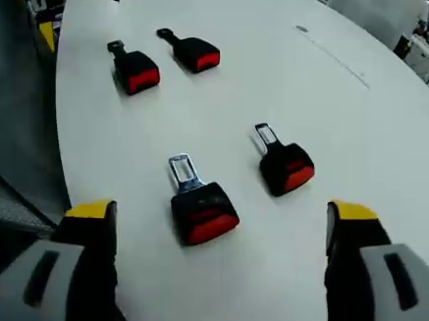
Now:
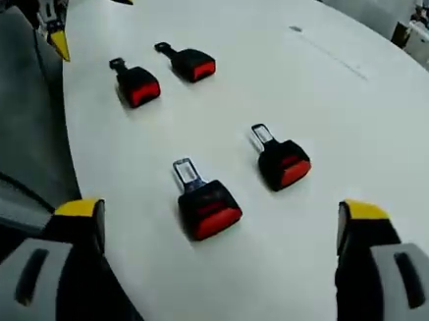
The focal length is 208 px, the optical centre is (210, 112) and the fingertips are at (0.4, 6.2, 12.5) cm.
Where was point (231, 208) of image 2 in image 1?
[228, 214]
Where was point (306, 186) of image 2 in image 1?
[309, 192]
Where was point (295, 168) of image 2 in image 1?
[299, 173]
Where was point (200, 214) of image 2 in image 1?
[195, 219]
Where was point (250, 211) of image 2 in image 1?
[248, 217]
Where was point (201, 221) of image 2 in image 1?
[195, 226]
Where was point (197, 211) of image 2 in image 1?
[192, 215]
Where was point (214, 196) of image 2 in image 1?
[211, 200]
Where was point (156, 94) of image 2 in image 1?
[155, 82]
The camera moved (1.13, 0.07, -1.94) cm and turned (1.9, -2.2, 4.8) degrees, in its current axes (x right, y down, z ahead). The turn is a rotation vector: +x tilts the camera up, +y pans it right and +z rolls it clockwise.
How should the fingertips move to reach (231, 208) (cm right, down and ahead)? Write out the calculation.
In image 1: (228, 214)
Lens distortion: too large to triangulate
Estimated depth ≈ 17.6 cm
Right of the camera ≈ 1.9 cm
Down from the camera ≈ 8.8 cm
Offset = (right, down, depth) - fingertips = (1.9, 8.8, 17.6) - (0.4, 6.2, 12.5) = (1.5, 2.6, 5.1) cm
Between the fingers? no
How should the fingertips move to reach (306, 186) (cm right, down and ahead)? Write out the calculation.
In image 1: (309, 192)
Lens distortion: too large to triangulate
Estimated depth ≈ 21.9 cm
Right of the camera ≈ 11.6 cm
Down from the camera ≈ 8.8 cm
Offset = (right, down, depth) - fingertips = (11.6, 8.8, 21.9) - (0.4, 6.2, 12.5) = (11.2, 2.6, 9.4) cm
Between the fingers? no
